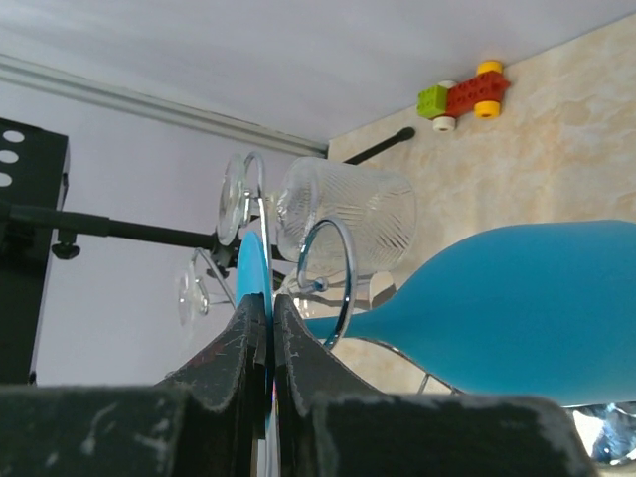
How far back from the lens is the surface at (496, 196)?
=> roughly 50.7 centimetres
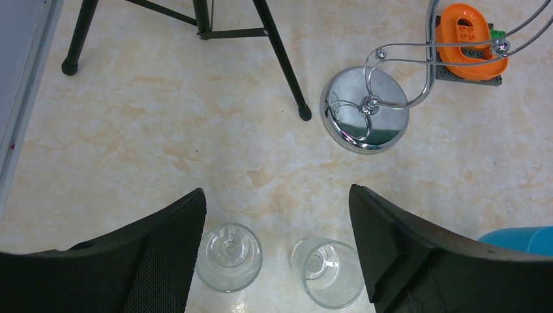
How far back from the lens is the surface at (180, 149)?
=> roughly 40.7 centimetres
